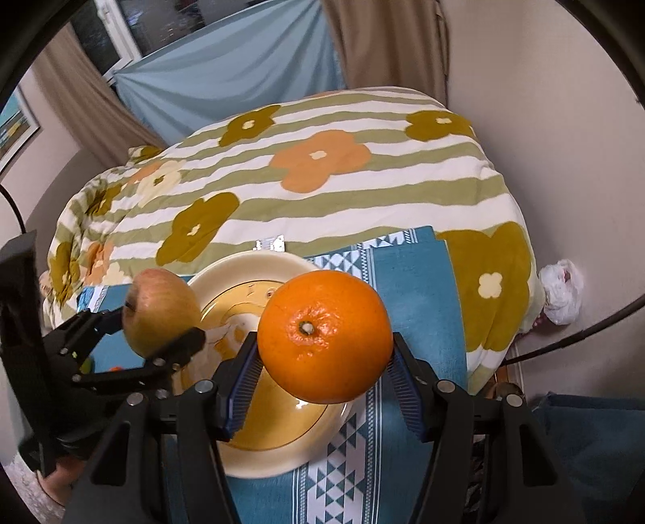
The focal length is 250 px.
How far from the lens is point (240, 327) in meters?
0.224

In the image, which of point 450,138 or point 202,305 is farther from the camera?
point 450,138

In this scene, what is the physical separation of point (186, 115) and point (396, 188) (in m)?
1.388

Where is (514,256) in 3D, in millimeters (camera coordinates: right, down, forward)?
(351, -36, 354)

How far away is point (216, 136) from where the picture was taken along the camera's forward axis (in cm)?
89.1

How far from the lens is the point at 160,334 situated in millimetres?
137

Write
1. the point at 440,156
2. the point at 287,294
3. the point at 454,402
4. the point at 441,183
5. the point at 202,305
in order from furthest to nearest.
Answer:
the point at 440,156 > the point at 441,183 > the point at 202,305 > the point at 287,294 > the point at 454,402

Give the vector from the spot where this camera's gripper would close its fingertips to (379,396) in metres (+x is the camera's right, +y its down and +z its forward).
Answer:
(0.042, 0.057, 0.043)

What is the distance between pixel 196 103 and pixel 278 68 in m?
0.522

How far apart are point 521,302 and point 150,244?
39.17 inches

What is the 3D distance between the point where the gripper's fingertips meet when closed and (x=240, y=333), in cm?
12.2

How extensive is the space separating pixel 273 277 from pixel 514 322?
1.407ft

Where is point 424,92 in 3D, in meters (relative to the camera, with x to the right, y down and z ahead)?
(0.516, -0.932, 0.922)

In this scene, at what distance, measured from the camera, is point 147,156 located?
1139 mm

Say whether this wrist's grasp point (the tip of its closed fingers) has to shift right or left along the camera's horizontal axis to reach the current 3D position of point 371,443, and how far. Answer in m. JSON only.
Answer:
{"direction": "right", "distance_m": 0.036}

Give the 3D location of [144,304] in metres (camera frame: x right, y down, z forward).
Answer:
(-0.122, 0.020, 0.135)

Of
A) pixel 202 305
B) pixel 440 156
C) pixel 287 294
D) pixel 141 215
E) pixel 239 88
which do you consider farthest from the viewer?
pixel 239 88

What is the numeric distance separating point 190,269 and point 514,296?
0.685 metres

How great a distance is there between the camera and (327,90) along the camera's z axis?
42.81 inches

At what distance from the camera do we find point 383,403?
0.554ft

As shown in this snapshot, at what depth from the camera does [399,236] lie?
9.74 inches

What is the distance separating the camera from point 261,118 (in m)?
0.840

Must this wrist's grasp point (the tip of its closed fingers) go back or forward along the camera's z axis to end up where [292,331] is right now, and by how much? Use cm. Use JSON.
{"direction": "back", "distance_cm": 3.7}

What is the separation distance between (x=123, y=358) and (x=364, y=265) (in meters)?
0.337

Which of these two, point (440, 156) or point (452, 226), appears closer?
point (452, 226)

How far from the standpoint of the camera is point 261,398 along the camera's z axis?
0.612 ft

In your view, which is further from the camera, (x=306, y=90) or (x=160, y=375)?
(x=306, y=90)
